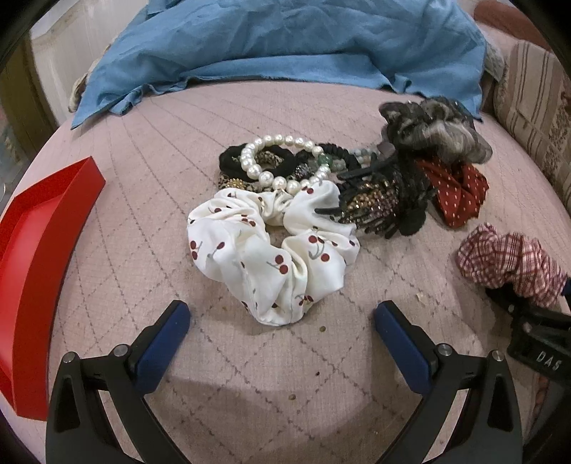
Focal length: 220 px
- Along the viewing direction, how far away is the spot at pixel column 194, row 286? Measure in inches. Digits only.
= 4.4
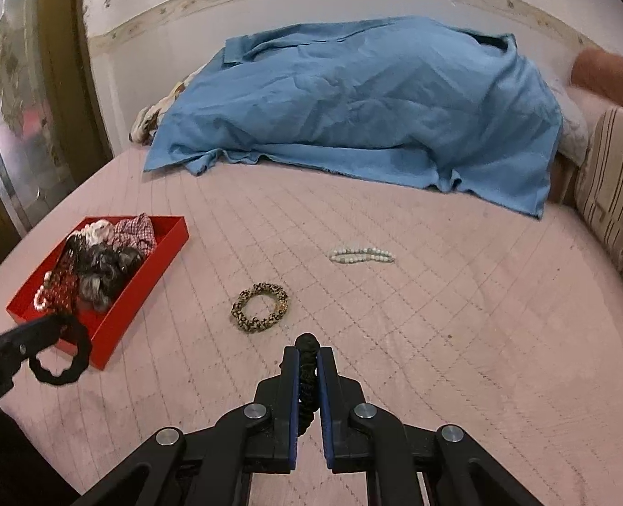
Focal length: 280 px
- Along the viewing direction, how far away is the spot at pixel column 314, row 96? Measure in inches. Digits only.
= 20.6
